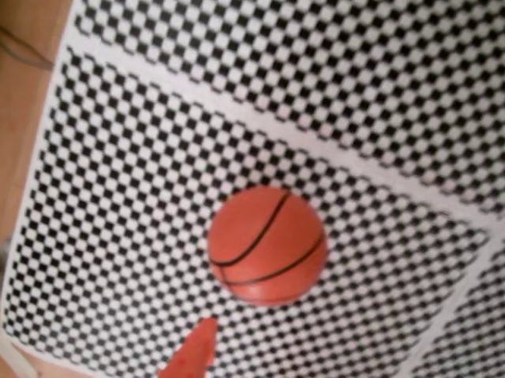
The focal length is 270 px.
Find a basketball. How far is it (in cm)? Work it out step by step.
Pixel: (267, 246)
Endpoints: (207, 245), (326, 245)
Apparent size = 326 - 207 = 119 px
True size ≈ 5.5 cm
Distance = focal length * true size / apparent size = 270 * 5.5 / 119 = 12.5 cm
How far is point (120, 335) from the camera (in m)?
0.196
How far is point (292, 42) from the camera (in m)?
0.149
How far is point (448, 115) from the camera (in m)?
0.154
